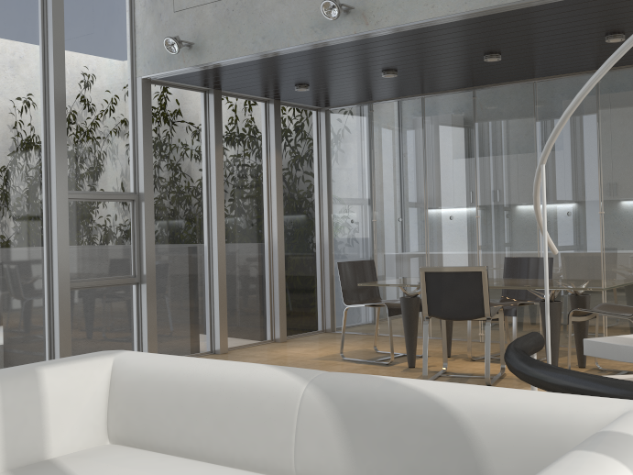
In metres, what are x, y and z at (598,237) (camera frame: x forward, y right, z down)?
(7.67, 2.72, 0.01)

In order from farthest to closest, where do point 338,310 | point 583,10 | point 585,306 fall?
point 338,310 > point 585,306 > point 583,10

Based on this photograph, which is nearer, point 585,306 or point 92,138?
point 585,306

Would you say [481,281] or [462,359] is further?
[462,359]

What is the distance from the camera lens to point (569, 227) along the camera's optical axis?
7886 millimetres

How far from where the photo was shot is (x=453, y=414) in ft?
8.11

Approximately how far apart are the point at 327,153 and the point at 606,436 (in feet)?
26.3

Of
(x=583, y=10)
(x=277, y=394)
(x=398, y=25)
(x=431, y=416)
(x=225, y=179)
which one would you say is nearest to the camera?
(x=431, y=416)

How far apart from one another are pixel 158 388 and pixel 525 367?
57.0 inches

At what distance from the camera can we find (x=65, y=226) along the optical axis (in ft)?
22.9

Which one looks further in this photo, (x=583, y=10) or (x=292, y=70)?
(x=292, y=70)

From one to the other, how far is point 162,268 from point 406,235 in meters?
2.76

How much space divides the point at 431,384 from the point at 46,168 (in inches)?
204

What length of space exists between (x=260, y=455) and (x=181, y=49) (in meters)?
5.09

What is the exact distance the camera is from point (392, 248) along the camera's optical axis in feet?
30.2

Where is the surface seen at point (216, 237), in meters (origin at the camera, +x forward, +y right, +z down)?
(8.35, -1.01, -0.01)

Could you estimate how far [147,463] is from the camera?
3053 millimetres

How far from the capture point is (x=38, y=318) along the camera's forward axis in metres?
6.91

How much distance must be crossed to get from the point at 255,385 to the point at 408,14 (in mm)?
3616

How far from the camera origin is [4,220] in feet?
21.9

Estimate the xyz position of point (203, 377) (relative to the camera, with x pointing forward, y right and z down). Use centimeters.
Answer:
(318, -43, 54)

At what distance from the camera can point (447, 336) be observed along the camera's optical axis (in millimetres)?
7579

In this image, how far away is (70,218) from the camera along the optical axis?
7163 millimetres
